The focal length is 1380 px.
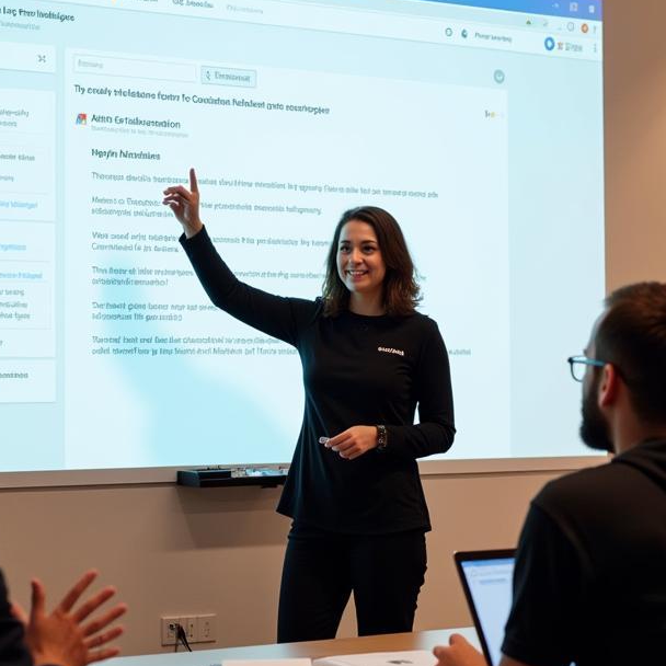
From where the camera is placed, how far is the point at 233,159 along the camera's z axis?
4356mm

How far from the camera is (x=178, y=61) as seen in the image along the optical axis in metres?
4.24

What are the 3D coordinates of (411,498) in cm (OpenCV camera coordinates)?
(21, 45, 380)

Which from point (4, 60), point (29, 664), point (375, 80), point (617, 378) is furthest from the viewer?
point (375, 80)

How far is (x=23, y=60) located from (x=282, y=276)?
1064 millimetres

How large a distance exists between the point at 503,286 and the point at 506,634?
9.87 ft

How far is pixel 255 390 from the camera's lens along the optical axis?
172 inches

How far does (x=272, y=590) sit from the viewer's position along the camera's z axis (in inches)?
173

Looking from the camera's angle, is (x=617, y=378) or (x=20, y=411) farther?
(x=20, y=411)

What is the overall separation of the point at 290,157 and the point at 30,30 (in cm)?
94

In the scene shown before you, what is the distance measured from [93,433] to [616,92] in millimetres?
2477

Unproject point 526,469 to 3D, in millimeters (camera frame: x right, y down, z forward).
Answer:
(689, 486, 4963)

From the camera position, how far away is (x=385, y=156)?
4659 mm

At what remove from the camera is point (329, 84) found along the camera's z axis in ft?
14.9

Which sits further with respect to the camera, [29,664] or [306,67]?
[306,67]

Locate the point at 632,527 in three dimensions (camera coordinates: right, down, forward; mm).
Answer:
(407, 264, 1902)

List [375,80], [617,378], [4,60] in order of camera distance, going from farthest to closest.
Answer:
[375,80] > [4,60] > [617,378]

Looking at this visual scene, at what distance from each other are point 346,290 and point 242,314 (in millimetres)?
310

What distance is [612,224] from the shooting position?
5.27 metres

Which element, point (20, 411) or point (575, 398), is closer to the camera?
point (20, 411)

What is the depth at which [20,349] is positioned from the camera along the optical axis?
155 inches

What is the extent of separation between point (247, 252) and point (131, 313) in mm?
448

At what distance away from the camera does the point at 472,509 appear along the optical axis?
485 centimetres
